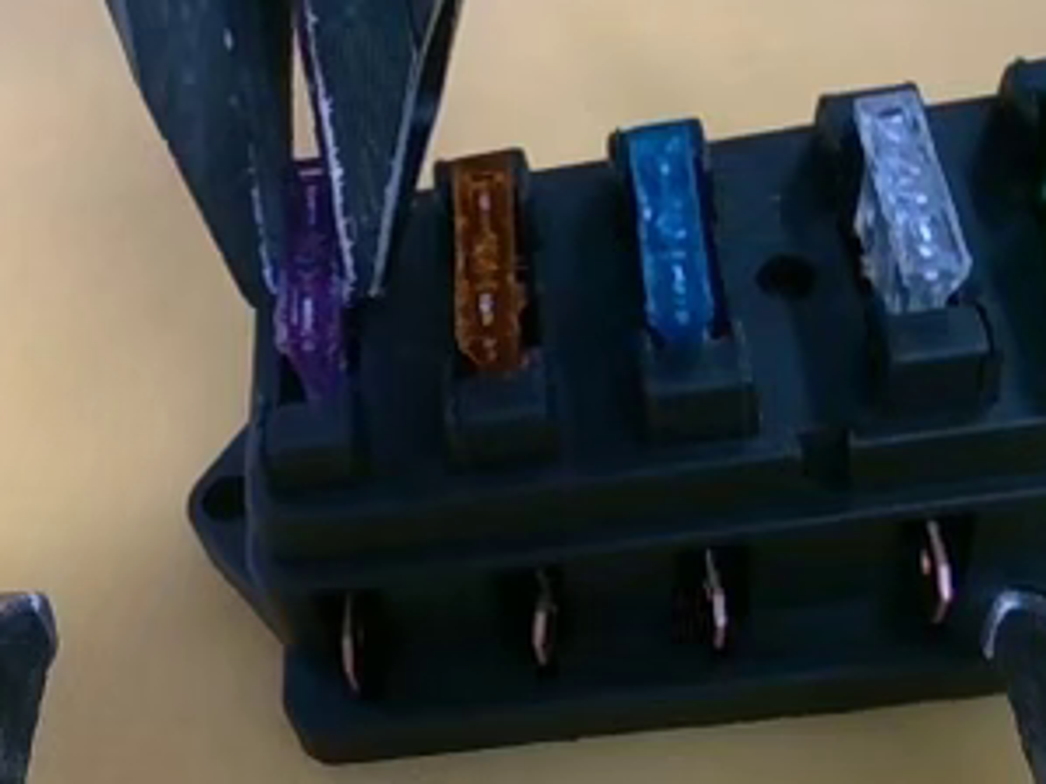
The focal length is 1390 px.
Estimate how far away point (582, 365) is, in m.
0.10
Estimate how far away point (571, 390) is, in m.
0.10
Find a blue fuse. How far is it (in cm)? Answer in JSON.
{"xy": [666, 148], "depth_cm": 10.3}
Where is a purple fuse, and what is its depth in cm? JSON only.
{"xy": [309, 302], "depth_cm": 10.0}
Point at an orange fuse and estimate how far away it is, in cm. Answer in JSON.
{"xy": [481, 183], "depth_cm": 10.4}
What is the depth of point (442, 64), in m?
0.10
